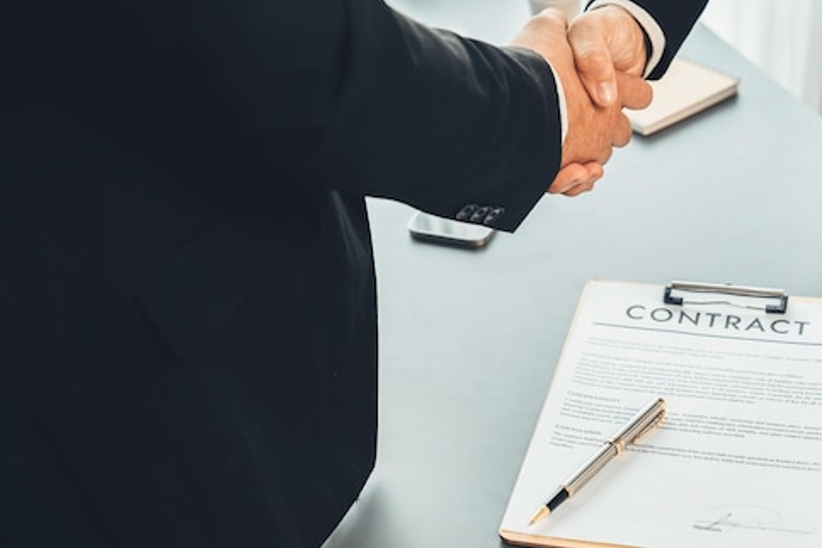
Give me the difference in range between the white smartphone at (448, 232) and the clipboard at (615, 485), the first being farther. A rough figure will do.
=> 1ft
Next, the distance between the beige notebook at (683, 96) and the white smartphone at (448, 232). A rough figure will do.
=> 1ft
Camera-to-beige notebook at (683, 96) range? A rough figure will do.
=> 6ft
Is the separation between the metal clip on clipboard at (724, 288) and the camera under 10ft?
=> Yes
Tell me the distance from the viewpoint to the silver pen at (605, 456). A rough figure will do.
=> 5ft
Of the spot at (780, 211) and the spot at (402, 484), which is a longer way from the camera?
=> The spot at (780, 211)
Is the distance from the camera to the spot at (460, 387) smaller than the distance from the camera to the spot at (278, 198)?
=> No
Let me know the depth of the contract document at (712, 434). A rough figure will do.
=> 5ft
